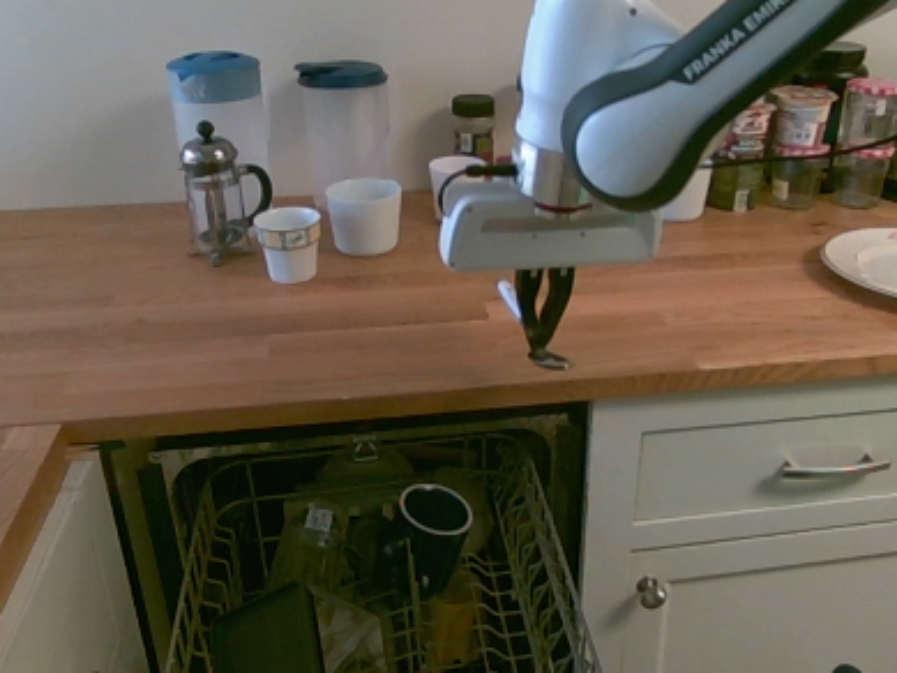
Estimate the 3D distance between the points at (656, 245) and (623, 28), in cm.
21.8
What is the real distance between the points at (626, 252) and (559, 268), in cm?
6.2
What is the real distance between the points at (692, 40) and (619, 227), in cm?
26.1
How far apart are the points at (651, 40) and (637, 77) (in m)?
0.10
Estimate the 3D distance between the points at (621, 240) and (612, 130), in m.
0.23
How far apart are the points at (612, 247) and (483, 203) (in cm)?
13.2
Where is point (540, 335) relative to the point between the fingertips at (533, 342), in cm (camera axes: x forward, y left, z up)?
-1.7, -0.6, 0.7
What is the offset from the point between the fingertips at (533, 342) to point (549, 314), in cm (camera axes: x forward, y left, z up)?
-3.1, -1.3, 2.7
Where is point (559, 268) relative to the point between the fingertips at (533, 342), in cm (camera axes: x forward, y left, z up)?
-5.9, -2.0, 7.0
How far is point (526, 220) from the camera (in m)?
0.80
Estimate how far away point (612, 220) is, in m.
0.82
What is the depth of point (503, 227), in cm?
79.8
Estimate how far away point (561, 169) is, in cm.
74.6
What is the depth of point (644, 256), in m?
0.84
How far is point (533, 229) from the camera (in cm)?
80.5
